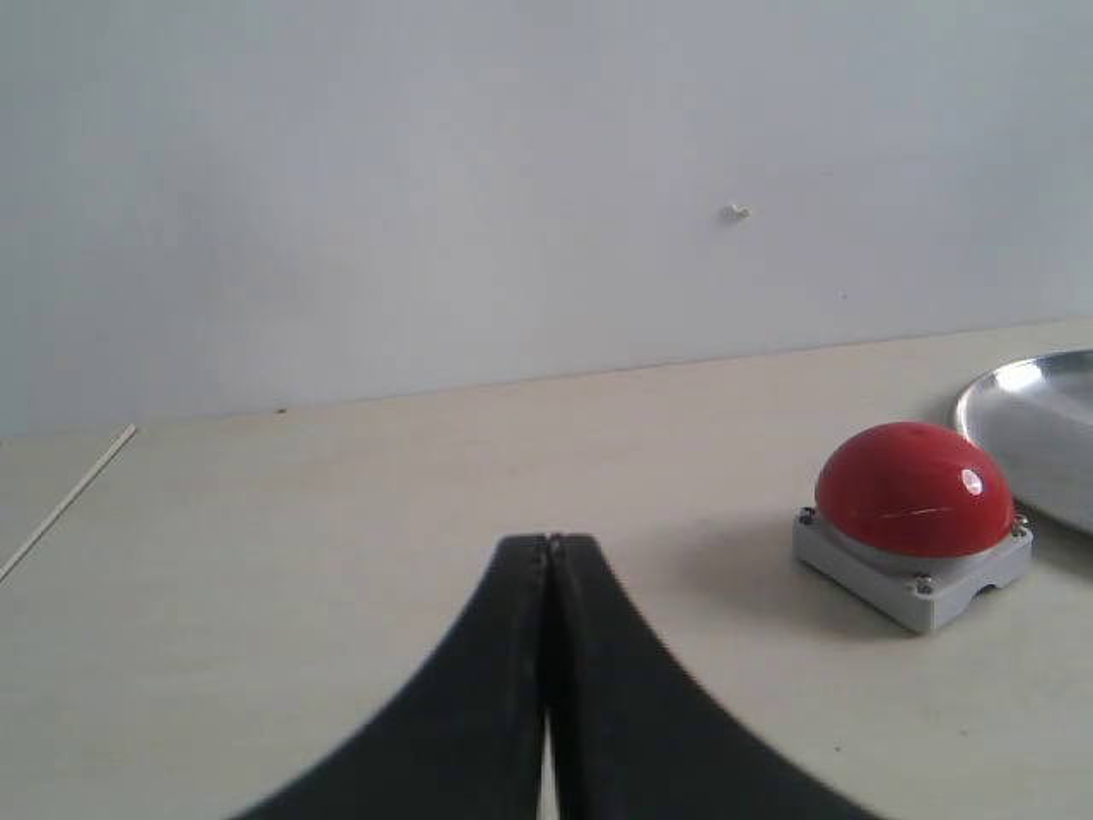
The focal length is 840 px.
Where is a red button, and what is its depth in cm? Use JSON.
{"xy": [909, 487], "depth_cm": 40.1}
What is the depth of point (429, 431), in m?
0.653
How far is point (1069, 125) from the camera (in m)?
0.622
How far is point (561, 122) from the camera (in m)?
0.611
